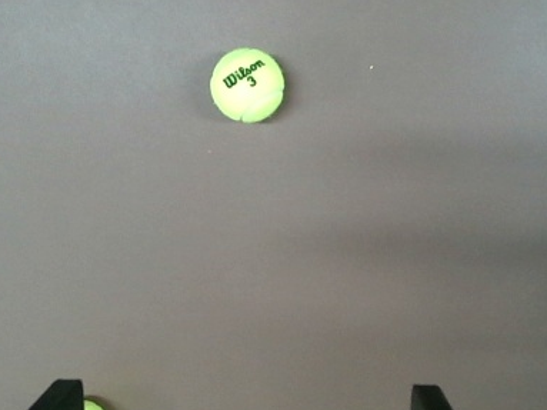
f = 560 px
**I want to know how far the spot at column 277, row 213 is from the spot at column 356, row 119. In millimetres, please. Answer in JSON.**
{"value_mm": 126}

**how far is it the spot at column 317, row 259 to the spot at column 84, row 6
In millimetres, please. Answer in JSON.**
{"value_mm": 346}

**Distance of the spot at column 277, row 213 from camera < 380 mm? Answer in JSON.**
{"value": false}

